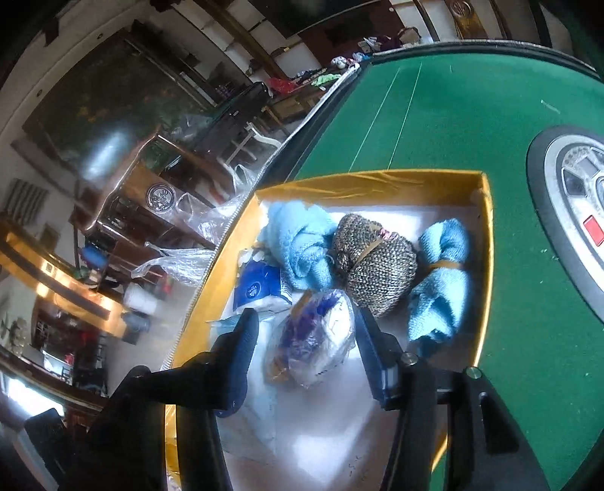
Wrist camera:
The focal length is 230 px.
Distance of the green worktop at (472, 113) from the lens (mm)? Tell me briefly.
=> That's 174 mm.
ok so the surface at (212, 109) and the yellow box at (378, 181), which one is further away from the camera in this shot
Tell me briefly.
=> the surface at (212, 109)
Which one is less deep in the scene, the surface at (349, 274) or the surface at (122, 300)? Tell me briefly.
=> The surface at (349, 274).
The surface at (212, 109) to the green worktop at (472, 113), how far (mm)? Tell me briefly.
=> It's about 3408 mm.
How far into the scene is the surface at (356, 317), counting from the camera (mm)? Tell me briefly.
=> Looks like 107 mm.
Find the depth of the surface at (339, 404). (Unit: mm) Tell me briefly.
=> Close to 128 mm.
What's the z-distance of the surface at (385, 416) from the camera (mm)? Tell me briefly.
=> Maybe 108 mm.
